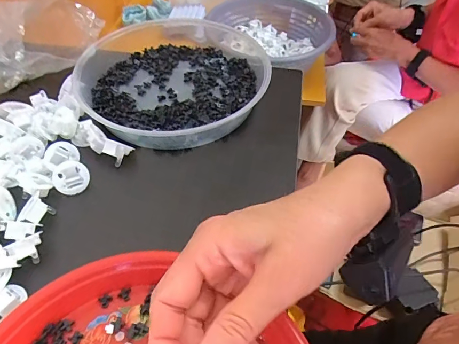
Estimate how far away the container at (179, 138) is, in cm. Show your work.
Edges: (72, 82), (270, 82)
Actual size ≈ 23.9 cm
Size in pixels = 270 - 72 = 198 px
Focal length ≈ 370 px
Distance from the camera = focal length * actual size / size in pixels = 370 * 23.9 / 198 = 44.7 cm
